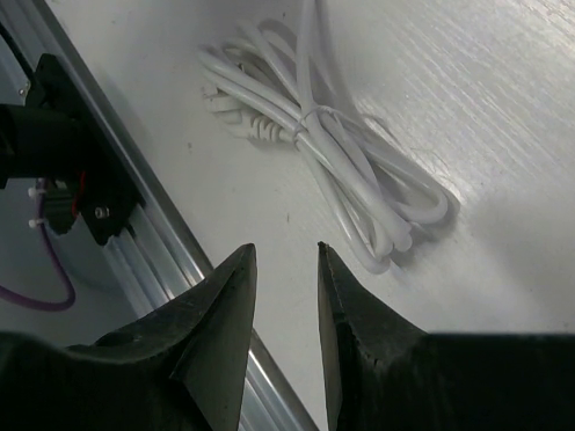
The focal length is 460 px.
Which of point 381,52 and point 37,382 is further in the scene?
point 381,52

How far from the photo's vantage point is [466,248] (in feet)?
0.724

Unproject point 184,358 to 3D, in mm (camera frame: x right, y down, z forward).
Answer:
(-15, 21, 69)

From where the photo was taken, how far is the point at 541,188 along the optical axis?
19.8 centimetres

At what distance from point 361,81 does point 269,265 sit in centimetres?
13.0

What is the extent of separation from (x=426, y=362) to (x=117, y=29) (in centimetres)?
42.2

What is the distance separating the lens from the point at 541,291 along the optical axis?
201mm

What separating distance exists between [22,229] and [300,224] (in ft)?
1.289

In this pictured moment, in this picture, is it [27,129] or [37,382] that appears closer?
[37,382]

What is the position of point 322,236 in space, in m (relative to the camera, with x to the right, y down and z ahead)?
(0.021, 0.013, 0.273)

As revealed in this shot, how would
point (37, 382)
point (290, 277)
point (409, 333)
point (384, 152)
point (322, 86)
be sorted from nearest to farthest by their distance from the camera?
1. point (37, 382)
2. point (409, 333)
3. point (384, 152)
4. point (322, 86)
5. point (290, 277)

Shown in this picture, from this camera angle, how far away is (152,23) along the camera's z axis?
35.7 centimetres

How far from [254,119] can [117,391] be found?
23.3 centimetres

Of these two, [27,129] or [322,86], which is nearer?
[322,86]

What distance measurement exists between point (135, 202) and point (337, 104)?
0.676 feet

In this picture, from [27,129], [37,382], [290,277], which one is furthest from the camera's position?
[27,129]

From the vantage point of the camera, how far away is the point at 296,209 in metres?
0.284

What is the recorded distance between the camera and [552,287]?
0.199 metres

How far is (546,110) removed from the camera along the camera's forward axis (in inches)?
7.63

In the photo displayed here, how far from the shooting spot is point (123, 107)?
1.277 ft

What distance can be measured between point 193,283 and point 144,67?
0.178 m

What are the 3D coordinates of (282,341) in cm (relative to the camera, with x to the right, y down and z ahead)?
(-0.3, 8.1, 29.9)

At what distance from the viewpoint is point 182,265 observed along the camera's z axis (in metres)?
0.355
